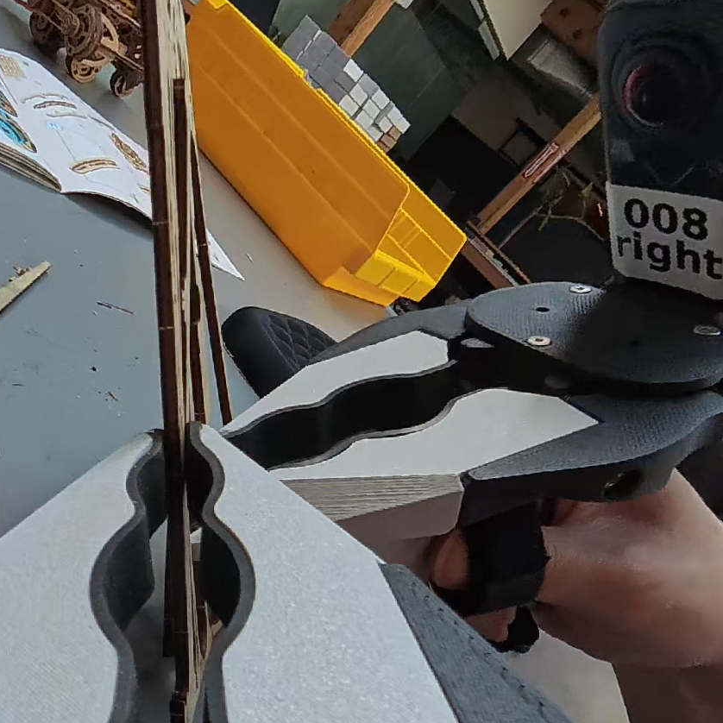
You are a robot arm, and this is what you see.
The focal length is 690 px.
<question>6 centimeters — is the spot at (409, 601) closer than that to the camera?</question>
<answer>no</answer>
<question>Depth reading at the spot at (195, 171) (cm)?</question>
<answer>approximately 18.9 centimeters</answer>
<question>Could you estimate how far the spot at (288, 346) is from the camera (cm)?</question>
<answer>approximately 36.8 centimeters</answer>
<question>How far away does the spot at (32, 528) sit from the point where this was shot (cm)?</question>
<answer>approximately 9.1 centimeters</answer>
